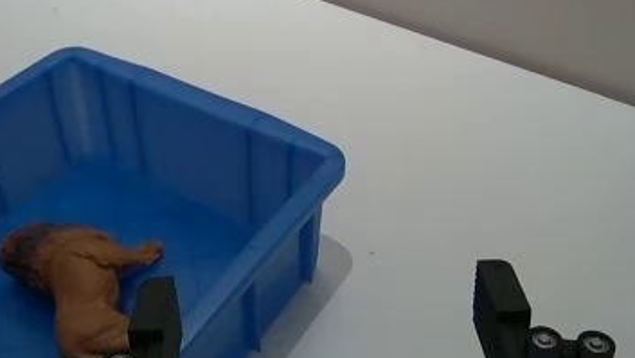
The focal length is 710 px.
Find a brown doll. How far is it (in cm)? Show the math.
Location: (76, 261)
Endpoints: (59, 346), (86, 225)
Size in the image = √((86 - 59)² + (346 - 225)²) = 124 px
Actual size ≈ 5.7 cm
Distance = focal length · actual size / size in the image = 710 · 5.7 / 124 = 32.6 cm
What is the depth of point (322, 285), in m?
0.354
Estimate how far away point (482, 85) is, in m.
0.498
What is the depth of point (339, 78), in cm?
50.0
